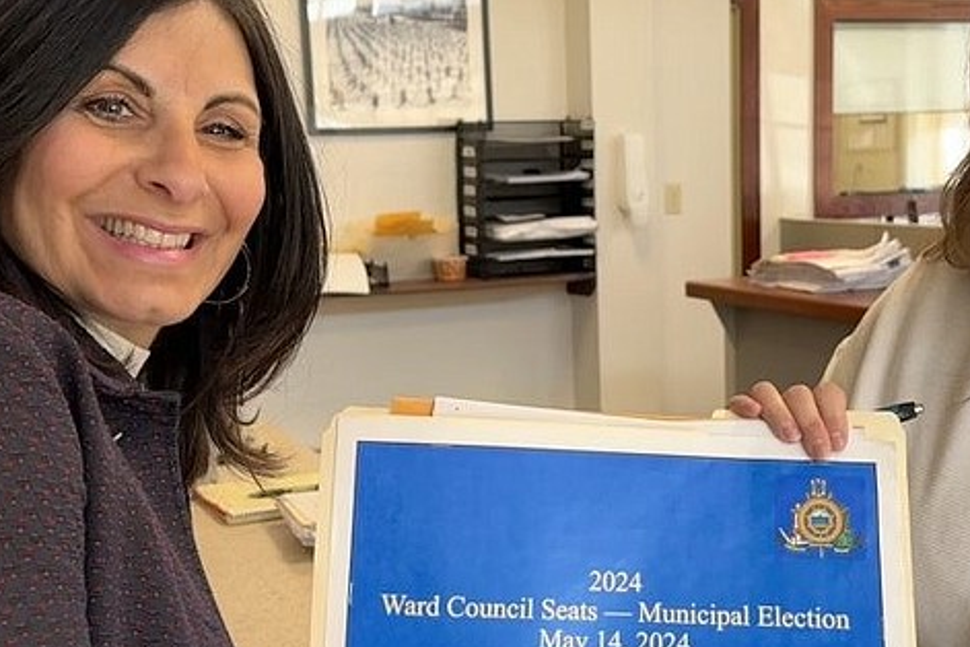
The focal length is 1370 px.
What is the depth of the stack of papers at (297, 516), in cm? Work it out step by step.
Endpoints: (305, 491), (305, 548)
Actual size ~ 8.1 cm
Size in the image = 548 - 491 = 57 px
Depth = focal length * actual size / size in the image = 1370 * 8.1 / 57 = 194.7 cm
